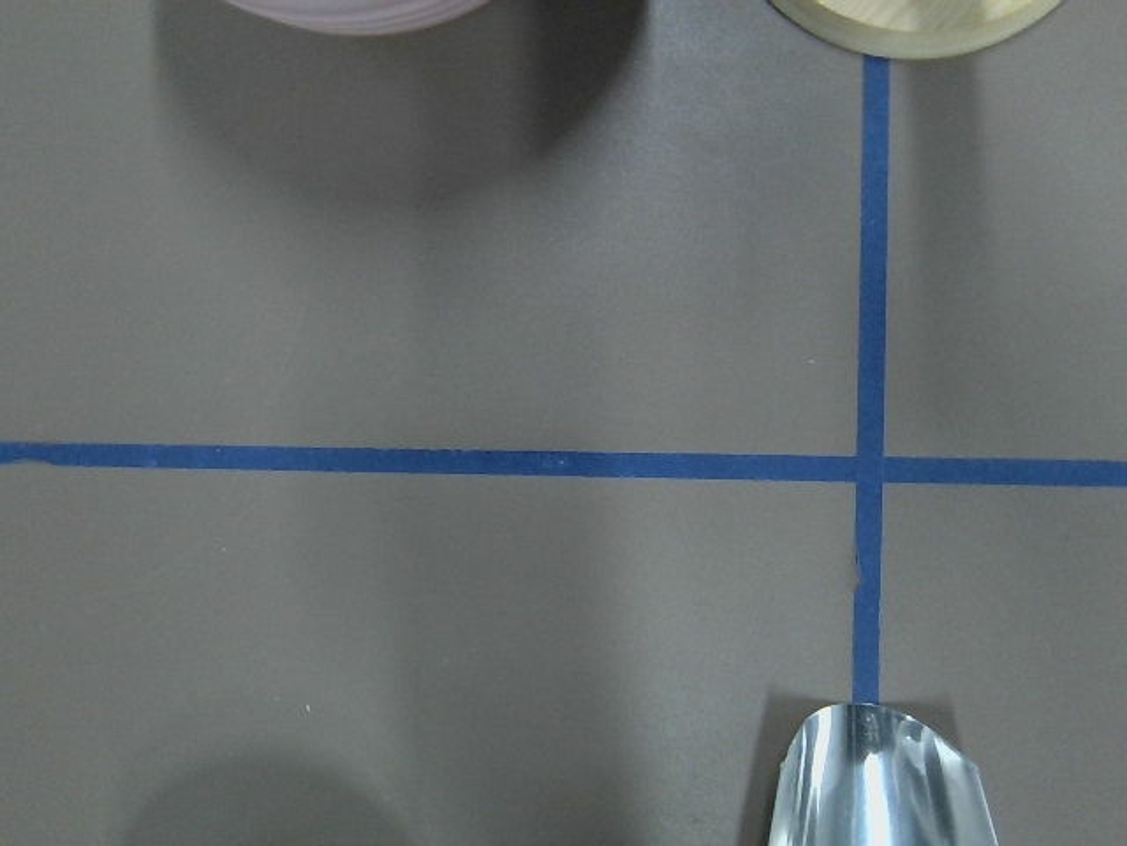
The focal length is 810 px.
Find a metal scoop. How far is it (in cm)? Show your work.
Position in the image: (867, 779)
Edge pixels: (780, 775), (978, 775)
Size in the image = 978 - 780 = 198 px
Physical size ~ 7.2 cm
Distance = focal length * physical size / size in the image = 810 * 7.2 / 198 = 29.5 cm
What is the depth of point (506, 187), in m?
0.325
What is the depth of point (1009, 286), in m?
0.308
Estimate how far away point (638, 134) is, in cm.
32.1
